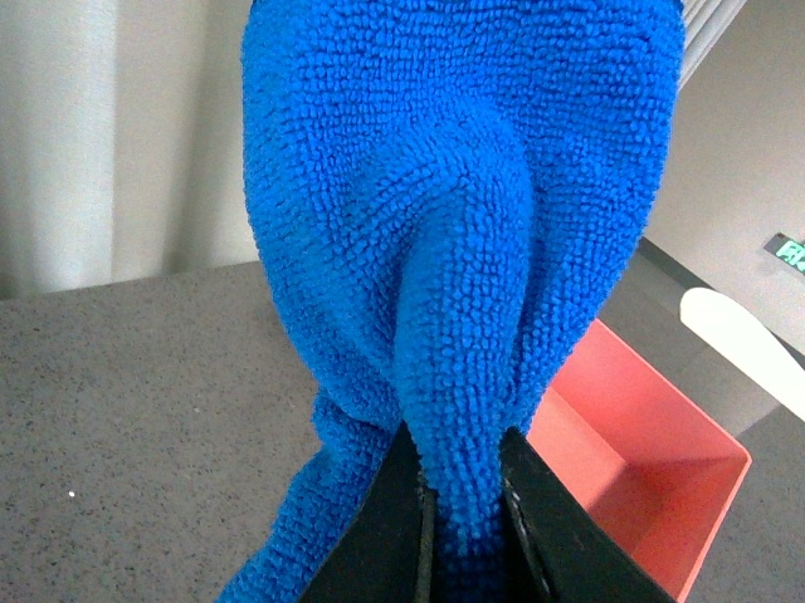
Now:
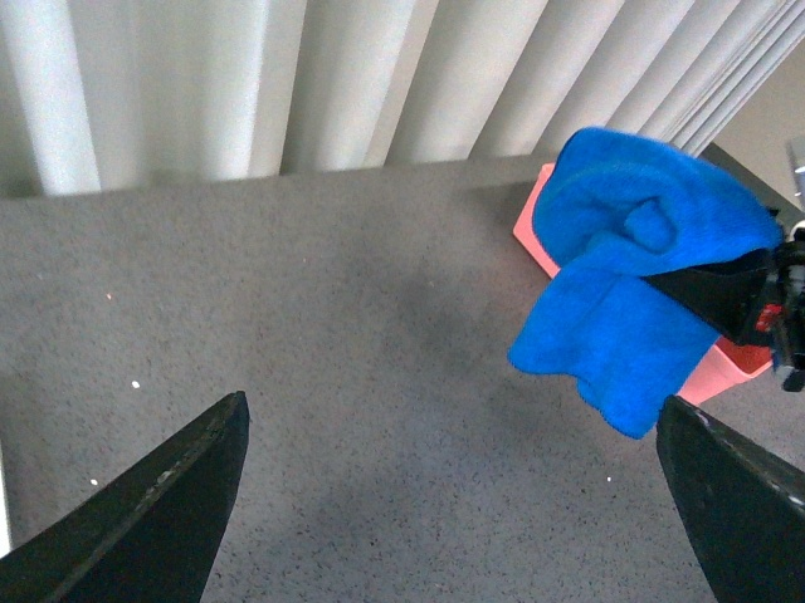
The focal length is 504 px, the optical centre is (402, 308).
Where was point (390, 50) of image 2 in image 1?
[88, 121]
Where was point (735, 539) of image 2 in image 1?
on the gripper
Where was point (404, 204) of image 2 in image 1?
[162, 333]
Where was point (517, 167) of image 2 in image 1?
hidden
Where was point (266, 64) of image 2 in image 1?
out of view
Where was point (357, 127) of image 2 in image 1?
[73, 229]
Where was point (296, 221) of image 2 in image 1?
out of view
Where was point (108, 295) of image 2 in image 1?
out of view
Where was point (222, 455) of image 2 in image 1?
on the gripper
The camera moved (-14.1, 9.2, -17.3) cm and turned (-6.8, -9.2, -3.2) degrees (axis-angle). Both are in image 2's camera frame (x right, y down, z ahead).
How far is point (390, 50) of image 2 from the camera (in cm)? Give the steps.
In image 1: (88, 121)
Lens distortion: small
With the camera's turn undone = (88, 121) rotated by (6.8, 9.2, 3.2) degrees = (190, 53)
Parallax in x = 190 - 390 = -200 px
Pixels from centre = 190 - 402 = -212 px
Depth = (focal length * move right - pixels from centre * move ahead) / parallax = (504 * (-14.1) - (-212) * (-17.3)) / (-200) = (-7106.4 - 3667.6) / (-200) = -10774 / (-200) = 53.9 cm
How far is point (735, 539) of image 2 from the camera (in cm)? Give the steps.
In image 1: it moves with the camera, so can't triangulate
Depth: about 8.0 cm
